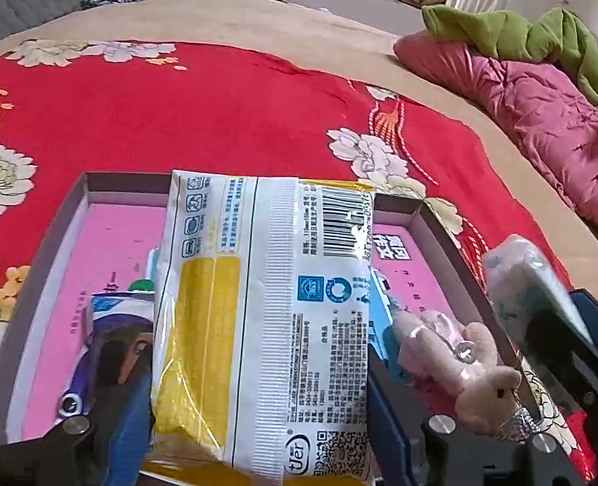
**Question:** How far does the camera sit from the pink plush rabbit at <458, 353> in millimetres? A rough figure will do.
**Answer:** Somewhere near 203 millimetres.

**Question:** Which sits in front relative to the camera, the yellow-and-white tissue pack at <265, 316> or the red flowered blanket at <144, 105>?
**Answer:** Pretty sure it's the yellow-and-white tissue pack.

**Question:** Estimate the distance that separates the pink plush rabbit at <458, 353> and the yellow-and-white tissue pack at <265, 316>. In millimetres, please. A rough figure will do.
**Answer:** That's roughly 152 millimetres.

**Question:** What is the distance between the camera and the surface at <37, 176> in millimetres? A rough figure will do.
**Answer:** 261 millimetres, roughly.

**Question:** Find the depth of the surface at <219, 428>. In millimetres, please. A rough figure will do.
**Answer:** It's roughly 91 millimetres from the lens.

